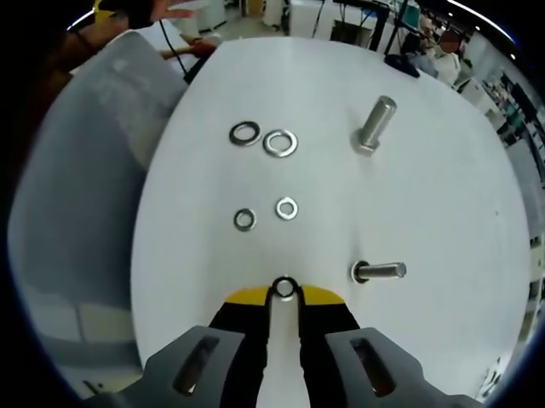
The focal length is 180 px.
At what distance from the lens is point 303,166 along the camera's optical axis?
164 mm

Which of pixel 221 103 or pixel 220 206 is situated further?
pixel 221 103

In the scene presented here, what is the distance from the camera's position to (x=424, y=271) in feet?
0.420

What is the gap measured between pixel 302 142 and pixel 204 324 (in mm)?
191

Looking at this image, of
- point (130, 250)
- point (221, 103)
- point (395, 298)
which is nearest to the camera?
point (395, 298)

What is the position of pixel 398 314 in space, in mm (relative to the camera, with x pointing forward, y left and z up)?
(116, -107, -97)

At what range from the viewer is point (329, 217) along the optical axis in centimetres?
14.7

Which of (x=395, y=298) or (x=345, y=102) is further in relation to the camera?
(x=345, y=102)

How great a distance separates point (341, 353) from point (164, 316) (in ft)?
0.491

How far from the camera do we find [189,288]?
126 millimetres

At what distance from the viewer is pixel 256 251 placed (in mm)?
138

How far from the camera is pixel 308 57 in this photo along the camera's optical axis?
25.0cm

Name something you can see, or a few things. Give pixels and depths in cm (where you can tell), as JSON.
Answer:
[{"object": "small bolt", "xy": [378, 272], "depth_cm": 9.9}, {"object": "white table", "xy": [443, 196]}]

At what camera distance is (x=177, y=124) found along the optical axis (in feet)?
0.616

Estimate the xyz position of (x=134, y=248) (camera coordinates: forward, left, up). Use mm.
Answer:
(135, 145, -41)

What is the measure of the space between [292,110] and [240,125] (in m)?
0.064

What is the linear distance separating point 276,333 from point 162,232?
13.3cm

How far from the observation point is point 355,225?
0.475ft
